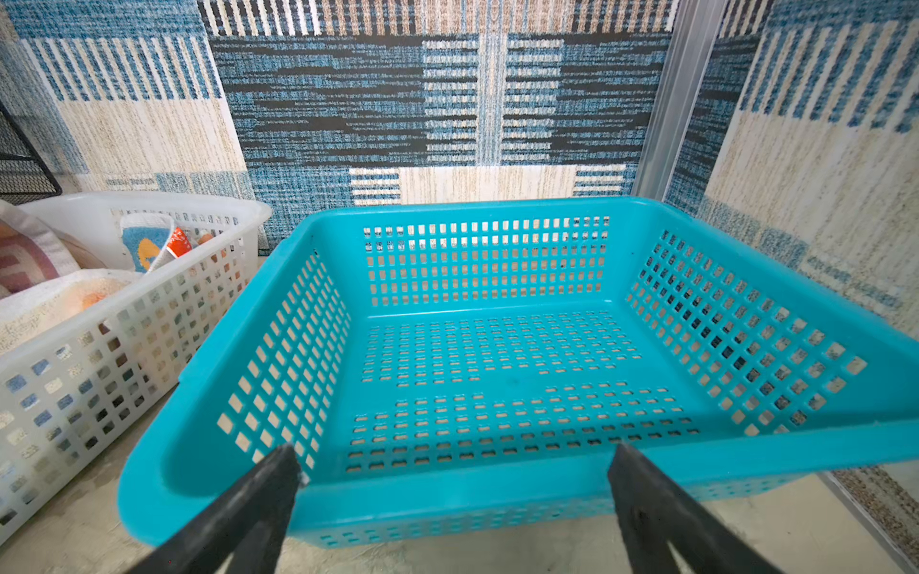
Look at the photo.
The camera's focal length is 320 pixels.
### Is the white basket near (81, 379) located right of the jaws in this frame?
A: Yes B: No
B

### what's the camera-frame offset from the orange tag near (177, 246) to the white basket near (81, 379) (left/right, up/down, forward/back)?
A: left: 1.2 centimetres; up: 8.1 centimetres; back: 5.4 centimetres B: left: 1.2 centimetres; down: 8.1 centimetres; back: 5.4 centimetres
B

